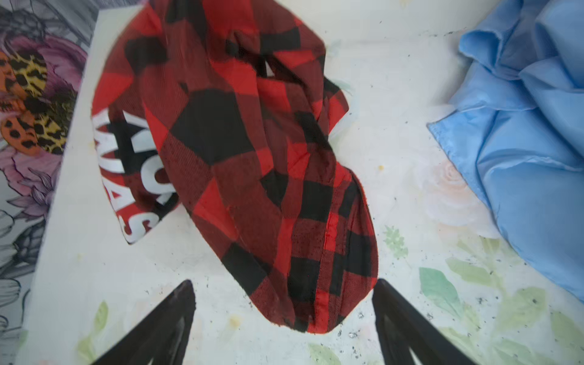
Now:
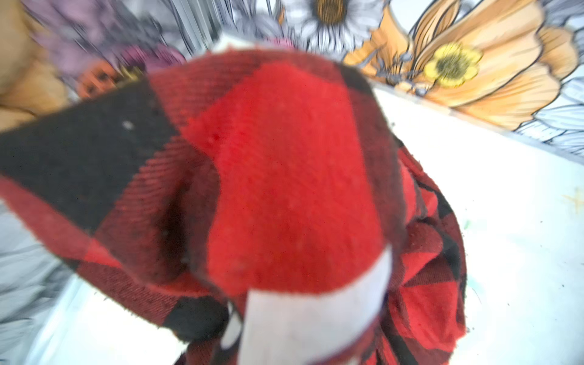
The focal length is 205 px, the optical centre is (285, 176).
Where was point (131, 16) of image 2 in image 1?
[6, 12]
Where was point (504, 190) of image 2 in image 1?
[348, 15]
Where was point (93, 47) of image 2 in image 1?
out of view
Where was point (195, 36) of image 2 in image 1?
[82, 28]
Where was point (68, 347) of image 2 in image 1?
[46, 273]
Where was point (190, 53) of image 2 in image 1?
[85, 44]
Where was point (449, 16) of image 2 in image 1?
out of view
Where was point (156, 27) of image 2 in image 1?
[37, 21]
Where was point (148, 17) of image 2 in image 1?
[24, 12]
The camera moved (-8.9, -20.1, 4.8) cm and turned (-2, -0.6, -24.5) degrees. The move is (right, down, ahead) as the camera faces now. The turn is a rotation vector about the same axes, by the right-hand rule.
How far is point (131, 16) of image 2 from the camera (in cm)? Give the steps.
Same point in image 1: (6, 12)
Lens distortion: small, but non-square pixels can throw off triangulation
Depth ≈ 23.5 cm
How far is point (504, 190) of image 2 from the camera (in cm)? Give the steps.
Same point in image 1: (348, 15)
Lens distortion: small, but non-square pixels can throw off triangulation
Depth ≈ 26.5 cm
